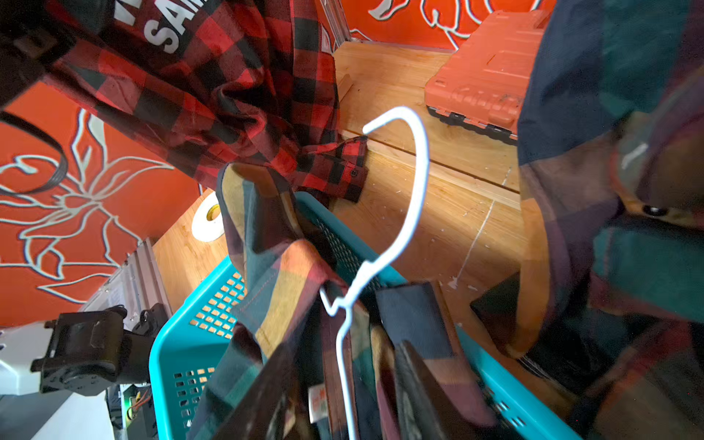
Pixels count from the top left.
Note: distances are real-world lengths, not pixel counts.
The Euclidean distance from the spot at pixel (446,227) to the spot at pixel (156,25) measures 44.8 cm.
Comparing the spot at pixel (156,25) and the spot at pixel (103,175), the smaller distance from the camera belongs to the spot at pixel (156,25).
The spot at pixel (461,104) has a depth from the camera of 36.1 cm.
The spot at pixel (446,227) sits 33.6 cm from the camera.
From the camera's viewpoint, the farther of the spot at pixel (245,76) and the spot at pixel (564,145) is the spot at pixel (245,76).
